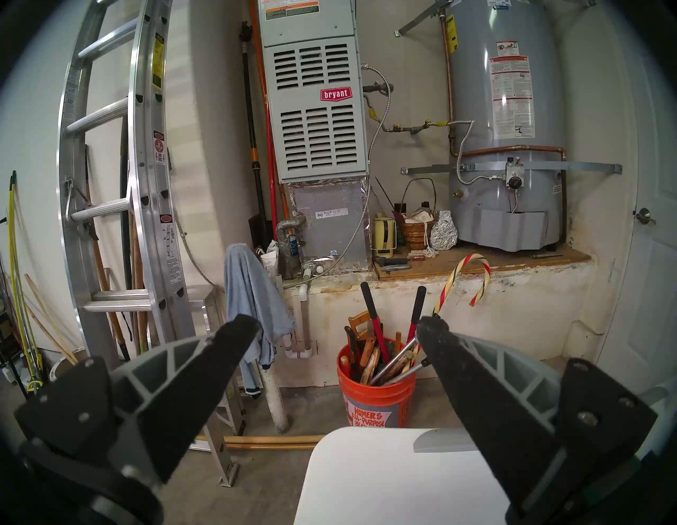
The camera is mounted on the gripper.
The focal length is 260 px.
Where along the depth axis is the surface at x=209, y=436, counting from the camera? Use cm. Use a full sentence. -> The range from the camera to the surface at x=209, y=436 is 81.0cm.
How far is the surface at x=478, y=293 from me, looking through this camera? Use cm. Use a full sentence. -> The picture puts the surface at x=478, y=293 at a depth of 102.6cm.
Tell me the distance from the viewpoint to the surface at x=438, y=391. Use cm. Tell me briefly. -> The surface at x=438, y=391 lies at roughly 121.6cm from the camera.
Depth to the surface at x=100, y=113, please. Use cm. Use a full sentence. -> The estimated depth of the surface at x=100, y=113 from the camera is 61.7cm.
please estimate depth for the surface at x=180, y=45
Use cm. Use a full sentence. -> Along the camera's viewing axis, the surface at x=180, y=45 is 79.8cm out.
